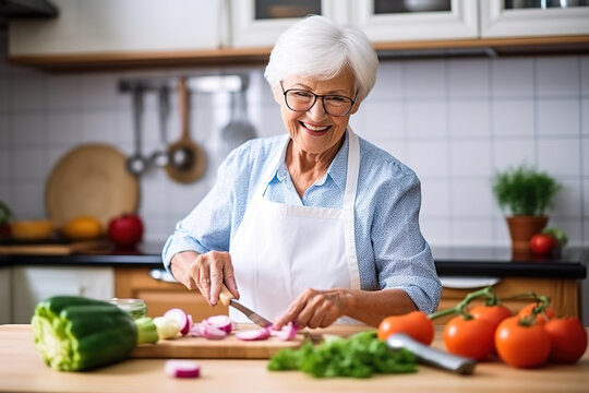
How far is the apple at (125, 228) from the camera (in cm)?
312.1
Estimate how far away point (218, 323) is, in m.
1.57
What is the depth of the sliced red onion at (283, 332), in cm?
148.5
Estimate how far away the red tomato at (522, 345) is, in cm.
129.5
